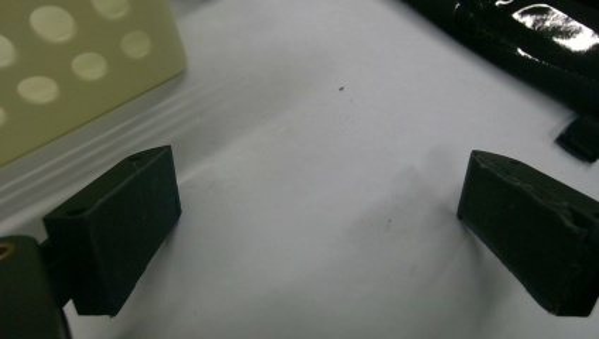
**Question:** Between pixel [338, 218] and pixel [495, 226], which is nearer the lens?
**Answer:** pixel [495, 226]

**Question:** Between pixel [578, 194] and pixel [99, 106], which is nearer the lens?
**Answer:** pixel [578, 194]

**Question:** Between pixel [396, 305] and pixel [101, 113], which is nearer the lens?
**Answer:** pixel [396, 305]

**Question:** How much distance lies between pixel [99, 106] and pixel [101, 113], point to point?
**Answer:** around 0.004 metres

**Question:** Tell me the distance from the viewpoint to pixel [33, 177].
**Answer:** around 0.101 metres

